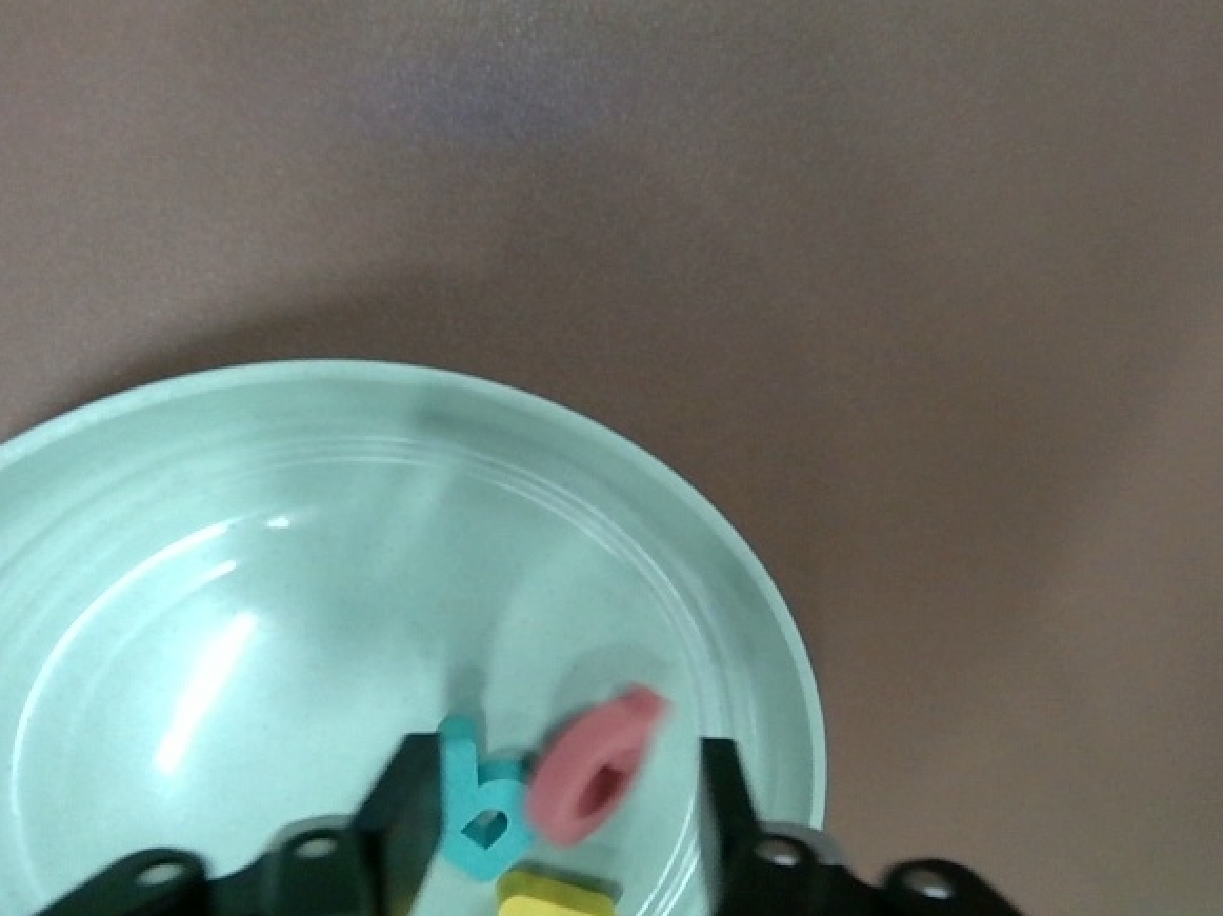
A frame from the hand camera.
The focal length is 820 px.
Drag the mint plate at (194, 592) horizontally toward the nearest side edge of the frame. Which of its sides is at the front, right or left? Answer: left
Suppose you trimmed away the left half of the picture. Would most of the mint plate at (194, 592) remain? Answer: no
